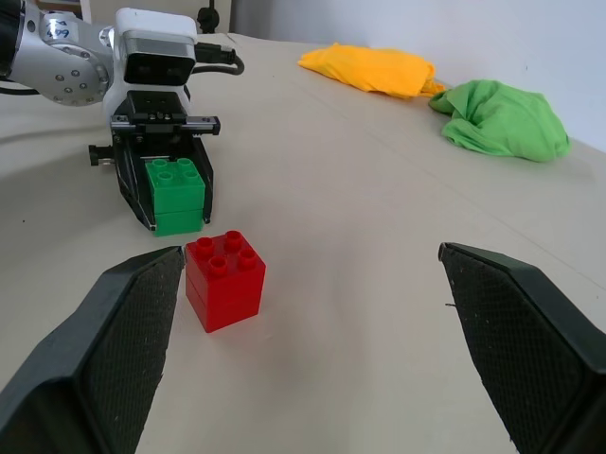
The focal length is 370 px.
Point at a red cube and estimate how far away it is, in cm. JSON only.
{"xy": [223, 269], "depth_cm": 18.0}
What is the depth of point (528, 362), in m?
0.07
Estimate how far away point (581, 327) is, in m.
0.06
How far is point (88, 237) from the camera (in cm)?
23.7
